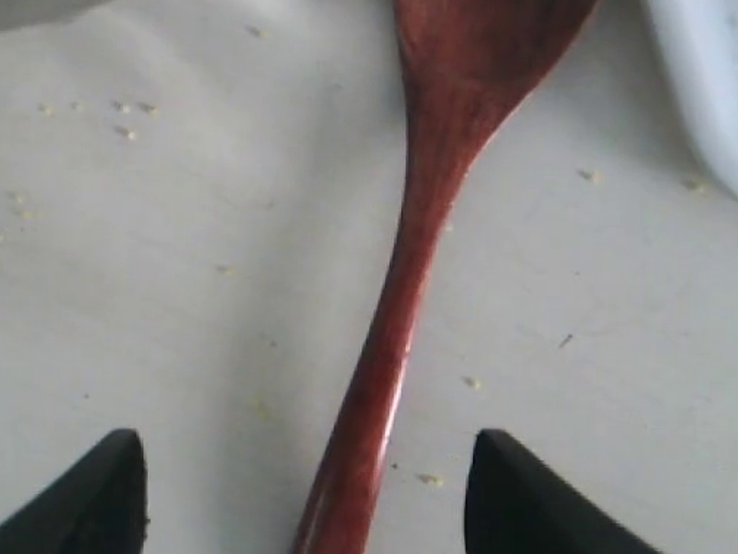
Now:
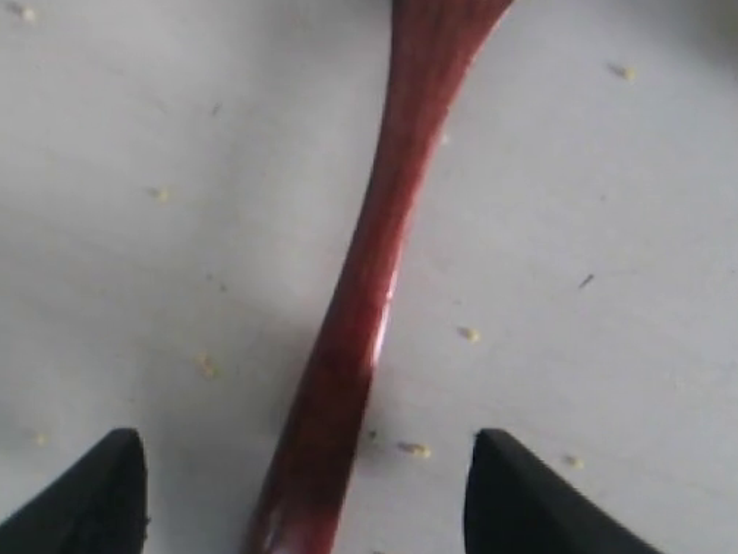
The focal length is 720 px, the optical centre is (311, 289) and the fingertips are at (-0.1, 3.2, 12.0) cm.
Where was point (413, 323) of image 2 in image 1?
[428, 373]
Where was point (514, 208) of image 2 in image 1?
[506, 282]
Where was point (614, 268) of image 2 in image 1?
[588, 330]
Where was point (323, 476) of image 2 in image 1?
[354, 497]
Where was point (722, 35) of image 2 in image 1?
[665, 148]
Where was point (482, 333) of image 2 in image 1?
[483, 382]
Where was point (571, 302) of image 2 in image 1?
[555, 357]
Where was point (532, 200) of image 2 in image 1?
[520, 275]
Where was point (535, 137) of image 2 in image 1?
[521, 227]
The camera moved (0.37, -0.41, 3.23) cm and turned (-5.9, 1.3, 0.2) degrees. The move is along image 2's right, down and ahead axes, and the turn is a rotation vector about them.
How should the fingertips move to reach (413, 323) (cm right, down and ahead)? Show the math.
Same point in image 1: (428, 373)
Lens distortion: small
With the camera's turn undone = (428, 373) rotated by (5.9, -1.3, -0.2) degrees = (411, 298)
Shift in y = 298 - 323 = -25 px
Pixels from centre = 298 - 289 = 9 px
Depth = (focal length × move down - pixels from centre × move ahead) / shift = (720 × (-0.41) - 9 × 3.23) / (-25) = (-295.2 - 29.07) / (-25) = -324.27 / (-25) = 13.0 cm
Right of the camera = (x - centre x) × depth / focal length = (413 - 311) × 13.0 / 720 = 1.8 cm
Down from the camera = (y - centre y) × depth / focal length = (323 - 289) × 13.0 / 720 = 0.6 cm
Offset = (right, down, depth) - fingertips = (1.8, 0.6, 13.0) - (-0.1, 3.2, 12.0) = (1.9, -2.6, 1.0) cm
Is that point where the fingertips would close? no
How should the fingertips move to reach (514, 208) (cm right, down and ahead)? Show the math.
Same point in image 1: (506, 282)
Lens distortion: small
With the camera's turn undone = (506, 282) rotated by (5.9, -1.3, -0.2) degrees = (490, 207)
Shift in x = 490 - 514 = -24 px
Pixels from centre = 490 - 311 = 179 px
Depth = (focal length × move right - pixels from centre × move ahead) / shift = (720 × 0.37 - 179 × 3.23) / (-24) = (266.4 - 578.17) / (-24) = -311.77 / (-24) = 13.0 cm
Right of the camera = (x - centre x) × depth / focal length = (514 - 311) × 13.0 / 720 = 3.7 cm
Down from the camera = (y - centre y) × depth / focal length = (208 - 289) × 13.0 / 720 = -1.5 cm
Offset = (right, down, depth) - fingertips = (3.7, -1.5, 13.0) - (-0.1, 3.2, 12.0) = (3.8, -4.7, 1.0) cm
Is that point where the fingertips would close? no
